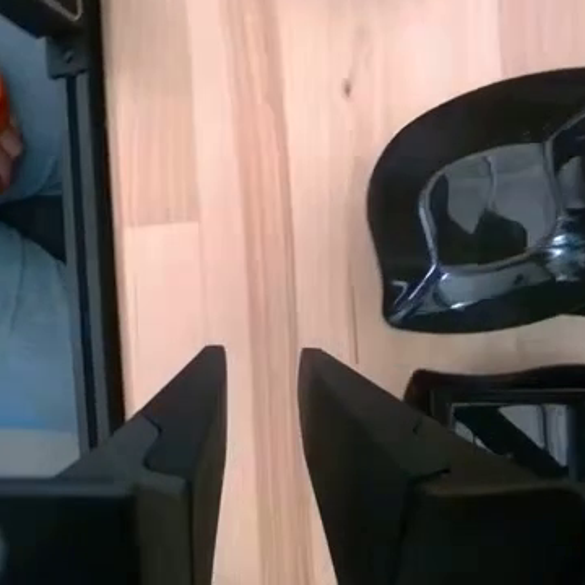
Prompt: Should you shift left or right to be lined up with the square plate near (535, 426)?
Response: right

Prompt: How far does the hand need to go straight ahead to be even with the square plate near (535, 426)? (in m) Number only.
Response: 0.088

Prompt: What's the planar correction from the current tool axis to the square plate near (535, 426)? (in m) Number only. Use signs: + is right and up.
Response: 0.122, -0.072

